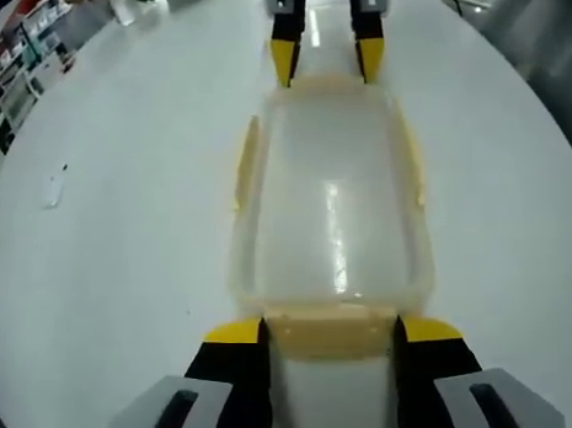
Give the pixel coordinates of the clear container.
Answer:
(332,208)

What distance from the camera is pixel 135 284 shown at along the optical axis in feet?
0.52

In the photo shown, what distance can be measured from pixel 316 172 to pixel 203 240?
0.282 feet

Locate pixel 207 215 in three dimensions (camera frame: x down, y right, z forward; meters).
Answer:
(0.002, -0.053, 0.171)

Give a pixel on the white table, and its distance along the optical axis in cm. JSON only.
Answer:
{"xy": [117, 208], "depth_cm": 19.1}

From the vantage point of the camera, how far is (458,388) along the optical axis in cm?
4.6

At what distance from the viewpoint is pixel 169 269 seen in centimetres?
15.9

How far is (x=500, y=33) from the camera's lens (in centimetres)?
21.5

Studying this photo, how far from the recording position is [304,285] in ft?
0.45

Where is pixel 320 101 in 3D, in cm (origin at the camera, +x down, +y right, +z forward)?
(-9.1, 2.6, 19.8)

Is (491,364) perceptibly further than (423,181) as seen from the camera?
No

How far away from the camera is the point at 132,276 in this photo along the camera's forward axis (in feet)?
0.53

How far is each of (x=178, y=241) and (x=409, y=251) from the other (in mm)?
145

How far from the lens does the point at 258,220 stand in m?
0.16

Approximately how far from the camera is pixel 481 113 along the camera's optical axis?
0.561 feet

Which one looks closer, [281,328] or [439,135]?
[281,328]

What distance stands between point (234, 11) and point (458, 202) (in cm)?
45.9

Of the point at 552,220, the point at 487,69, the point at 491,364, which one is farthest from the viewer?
the point at 487,69

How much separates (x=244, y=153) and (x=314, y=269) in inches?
3.77
